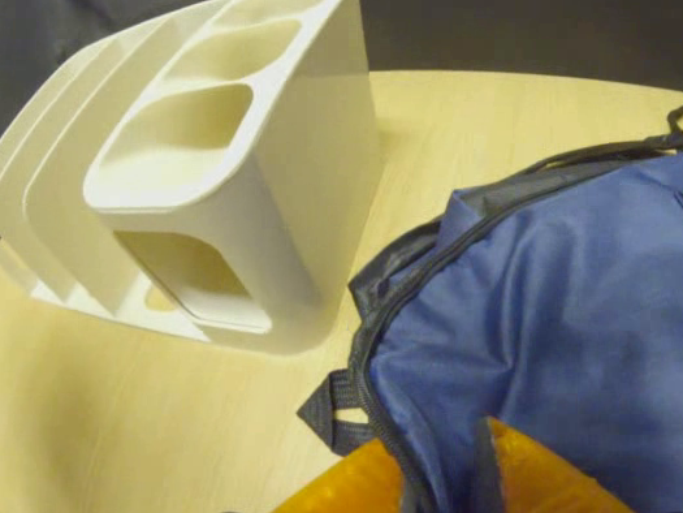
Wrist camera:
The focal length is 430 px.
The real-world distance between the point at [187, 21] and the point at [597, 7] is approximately 0.45 m.
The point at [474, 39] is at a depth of 0.48 m.
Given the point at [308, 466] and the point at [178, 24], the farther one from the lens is the point at [178, 24].
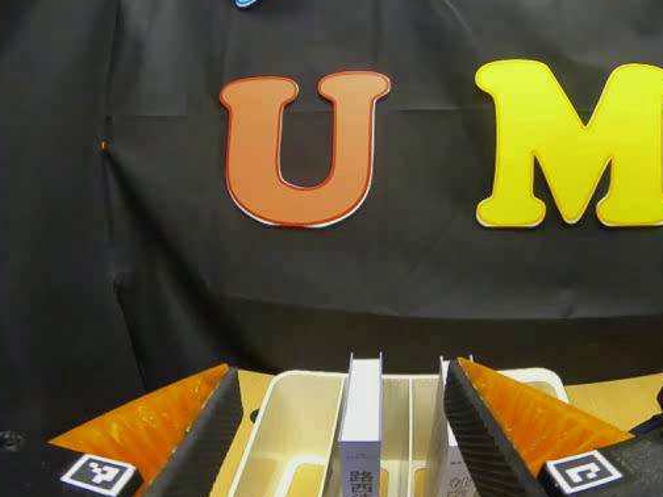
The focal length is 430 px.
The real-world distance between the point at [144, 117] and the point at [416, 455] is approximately 0.82 m.
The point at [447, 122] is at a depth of 0.60 m.
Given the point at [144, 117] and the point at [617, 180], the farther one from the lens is the point at [144, 117].
